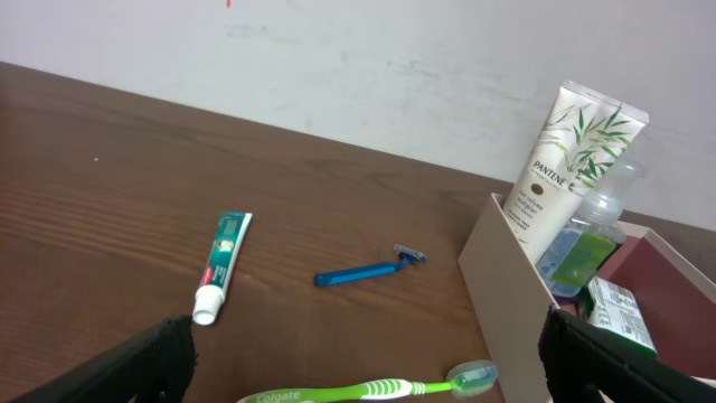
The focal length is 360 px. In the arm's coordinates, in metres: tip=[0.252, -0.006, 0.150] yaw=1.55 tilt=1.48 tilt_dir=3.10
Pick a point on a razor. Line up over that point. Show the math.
Razor: pixel (411, 256)
Going straight down, the gripper lands: below the picture
Gap right in the picture ≈ 0.097 m
Gap up in the picture ≈ 0.238 m
Picture right, in the arm's axes = (cos(yaw), sin(yaw)) = (cos(1.55), sin(1.55)) = (0.021, 1.000)
Picture up, in the arm's axes = (-sin(yaw), cos(yaw)) = (-1.000, 0.021)
Move = gap right × picture right + gap up × picture up = 0.097 × (0.021, 1.000) + 0.238 × (-1.000, 0.021) = (-0.236, 0.102) m
Target = tip + move = (0.252, -0.006) + (-0.236, 0.102) = (0.016, 0.096) m
Distance to move = √((-0.236)² + 0.102²) = 0.257 m
Lined up already (within 0.02 m)? 0.257 ≥ 0.02, so no
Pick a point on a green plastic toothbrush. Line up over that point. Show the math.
Green plastic toothbrush: pixel (473, 375)
Going straight down, the gripper lands: below the picture
Gap right in the picture ≈ 0.126 m
Gap up in the picture ≈ 0.098 m
Picture right, in the arm's axes = (cos(yaw), sin(yaw)) = (cos(1.55), sin(1.55)) = (0.021, 1.000)
Picture up, in the arm's axes = (-sin(yaw), cos(yaw)) = (-1.000, 0.021)
Move = gap right × picture right + gap up × picture up = 0.126 × (0.021, 1.000) + 0.098 × (-1.000, 0.021) = (-0.095, 0.128) m
Target = tip + move = (0.252, -0.006) + (-0.095, 0.128) = (0.157, 0.122) m
Distance to move = √((-0.095)² + 0.128²) = 0.159 m
Lined up already (within 0.02 m)? 0.159 ≥ 0.02, so no
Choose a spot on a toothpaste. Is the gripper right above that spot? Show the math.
Toothpaste: pixel (235, 222)
Going straight down, the gripper lands: below the picture
Gap right in the picture ≈ -0.085 m
Gap up in the picture ≈ 0.225 m
Picture right, in the arm's axes = (cos(yaw), sin(yaw)) = (cos(1.55), sin(1.55)) = (0.021, 1.000)
Picture up, in the arm's axes = (-sin(yaw), cos(yaw)) = (-1.000, 0.021)
Move = gap right × picture right + gap up × picture up = -0.085 × (0.021, 1.000) + 0.225 × (-1.000, 0.021) = (-0.227, -0.080) m
Target = tip + move = (0.252, -0.006) + (-0.227, -0.080) = (0.025, -0.086) m
Distance to move = √((-0.227)² + (-0.080)²) = 0.241 m
Lined up (within 0.02 m)? 0.241 ≥ 0.02, so no
